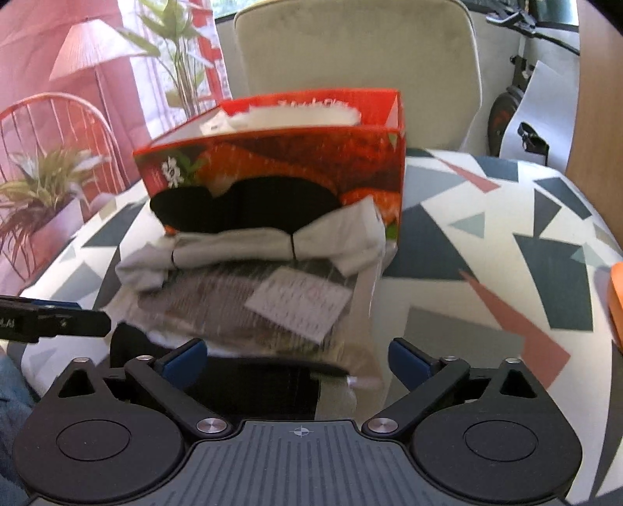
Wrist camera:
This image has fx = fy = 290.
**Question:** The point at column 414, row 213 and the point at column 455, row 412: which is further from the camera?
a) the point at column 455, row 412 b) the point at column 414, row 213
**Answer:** b)

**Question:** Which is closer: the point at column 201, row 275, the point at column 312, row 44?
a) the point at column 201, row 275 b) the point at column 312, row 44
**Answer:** a)

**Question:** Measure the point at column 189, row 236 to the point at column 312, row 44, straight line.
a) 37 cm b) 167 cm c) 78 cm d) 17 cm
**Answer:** a)

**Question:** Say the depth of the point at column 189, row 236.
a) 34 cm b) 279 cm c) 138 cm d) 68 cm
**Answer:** a)

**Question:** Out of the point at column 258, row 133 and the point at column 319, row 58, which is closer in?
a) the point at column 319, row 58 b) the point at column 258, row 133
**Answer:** b)

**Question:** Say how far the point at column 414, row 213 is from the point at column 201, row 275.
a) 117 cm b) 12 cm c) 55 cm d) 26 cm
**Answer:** d)

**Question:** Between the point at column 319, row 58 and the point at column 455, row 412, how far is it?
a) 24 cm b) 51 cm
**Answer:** b)

